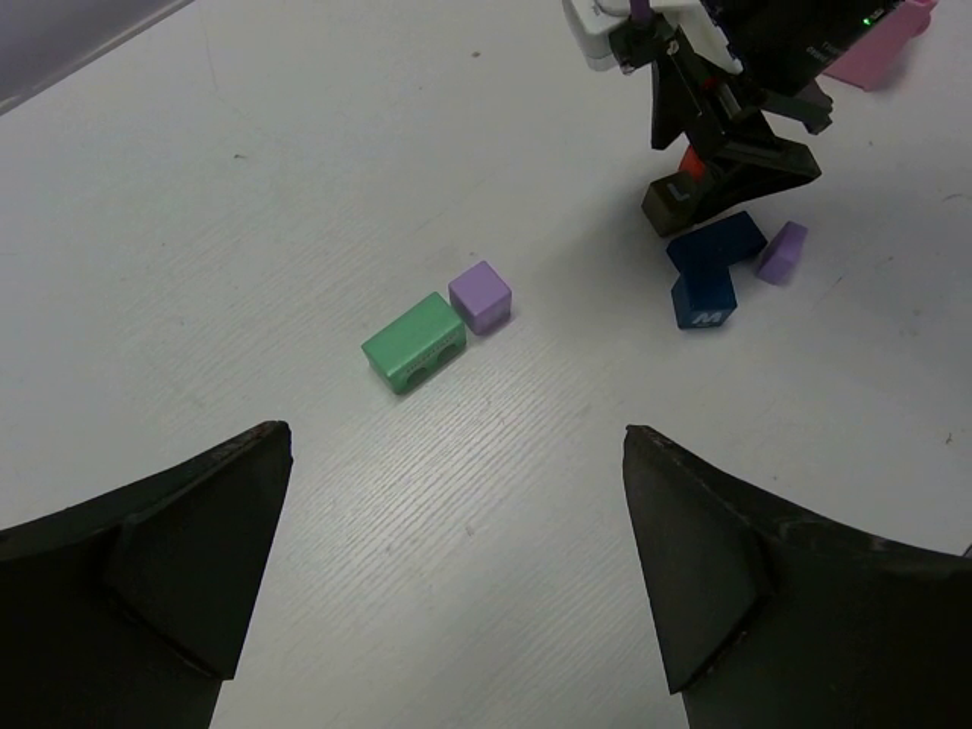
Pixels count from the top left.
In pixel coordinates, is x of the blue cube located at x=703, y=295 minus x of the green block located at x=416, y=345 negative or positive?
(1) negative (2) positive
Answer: 2
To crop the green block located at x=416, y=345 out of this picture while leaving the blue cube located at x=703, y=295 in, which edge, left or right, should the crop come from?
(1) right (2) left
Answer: 2
